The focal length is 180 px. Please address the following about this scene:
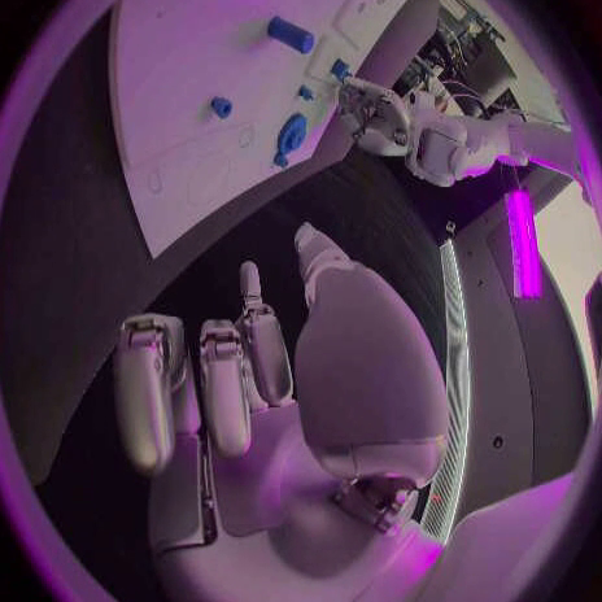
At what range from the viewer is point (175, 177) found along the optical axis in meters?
0.126

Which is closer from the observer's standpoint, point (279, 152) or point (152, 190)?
point (152, 190)

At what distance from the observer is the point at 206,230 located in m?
0.251

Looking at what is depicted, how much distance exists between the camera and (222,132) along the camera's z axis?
13.8 cm

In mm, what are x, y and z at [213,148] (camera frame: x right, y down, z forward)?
(-91, -129, 143)

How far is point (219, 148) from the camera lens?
5.95 inches

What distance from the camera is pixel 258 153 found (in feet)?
0.714

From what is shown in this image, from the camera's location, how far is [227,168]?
0.607 feet

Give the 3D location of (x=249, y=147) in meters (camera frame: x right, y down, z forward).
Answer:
(-0.067, -0.163, 0.191)

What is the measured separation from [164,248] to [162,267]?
0.041 m

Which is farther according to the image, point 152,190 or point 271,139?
point 271,139

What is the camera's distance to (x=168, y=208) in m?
0.142

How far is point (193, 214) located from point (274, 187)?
224 mm

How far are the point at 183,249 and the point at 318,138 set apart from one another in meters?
0.344

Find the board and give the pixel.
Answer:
(210, 72)

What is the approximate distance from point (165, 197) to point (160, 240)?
4.9cm

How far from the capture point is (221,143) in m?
0.147
